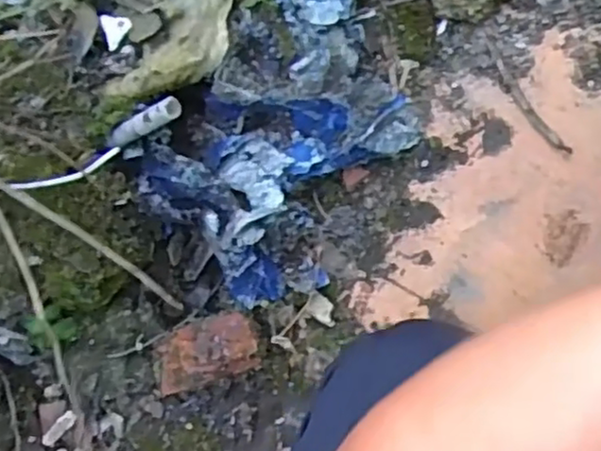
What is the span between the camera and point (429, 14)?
69.9cm

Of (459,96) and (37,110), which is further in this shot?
(459,96)

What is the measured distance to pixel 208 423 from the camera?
67.8cm

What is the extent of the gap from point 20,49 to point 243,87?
7.86 inches

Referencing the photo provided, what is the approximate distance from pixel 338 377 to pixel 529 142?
0.332 m

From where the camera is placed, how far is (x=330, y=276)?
677 millimetres

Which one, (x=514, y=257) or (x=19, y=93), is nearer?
(x=19, y=93)

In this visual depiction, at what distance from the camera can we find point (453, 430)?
0.242 metres

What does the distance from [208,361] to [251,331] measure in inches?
1.97

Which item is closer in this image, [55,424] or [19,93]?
[19,93]

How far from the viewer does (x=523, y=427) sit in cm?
24.3

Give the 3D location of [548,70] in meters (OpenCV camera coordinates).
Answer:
(0.246, -0.154, 0.685)

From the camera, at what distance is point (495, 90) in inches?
27.08

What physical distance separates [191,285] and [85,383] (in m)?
0.140

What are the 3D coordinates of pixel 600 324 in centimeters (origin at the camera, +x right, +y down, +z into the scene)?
(10.8, 3.6, 24.9)

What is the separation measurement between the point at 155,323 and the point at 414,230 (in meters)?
0.271

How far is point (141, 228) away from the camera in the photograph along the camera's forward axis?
64.9cm

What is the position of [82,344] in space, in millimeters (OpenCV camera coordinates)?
(-214, 117, 673)

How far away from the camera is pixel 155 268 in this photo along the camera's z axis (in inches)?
26.84

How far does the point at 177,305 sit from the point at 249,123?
7.57 inches

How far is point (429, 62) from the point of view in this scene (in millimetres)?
701
